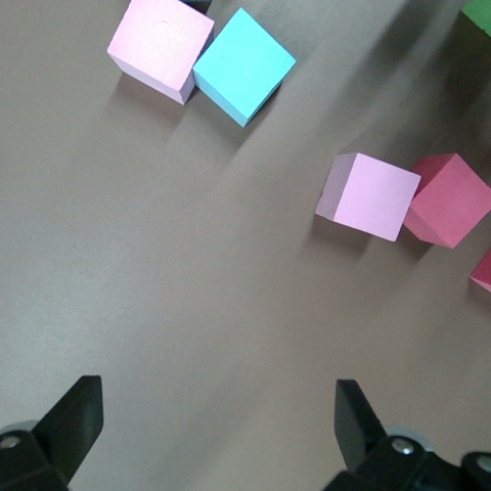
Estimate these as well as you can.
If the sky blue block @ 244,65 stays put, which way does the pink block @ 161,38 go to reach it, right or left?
right

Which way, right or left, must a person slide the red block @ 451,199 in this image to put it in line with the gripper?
left

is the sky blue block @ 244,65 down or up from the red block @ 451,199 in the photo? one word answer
up

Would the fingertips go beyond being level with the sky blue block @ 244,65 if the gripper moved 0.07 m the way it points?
no

